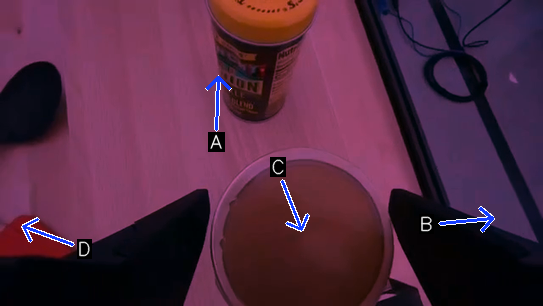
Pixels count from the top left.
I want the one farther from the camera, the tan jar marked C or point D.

point D

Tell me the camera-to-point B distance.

1181 millimetres

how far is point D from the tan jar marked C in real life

363 millimetres

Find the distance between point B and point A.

1417 millimetres

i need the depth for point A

221 millimetres

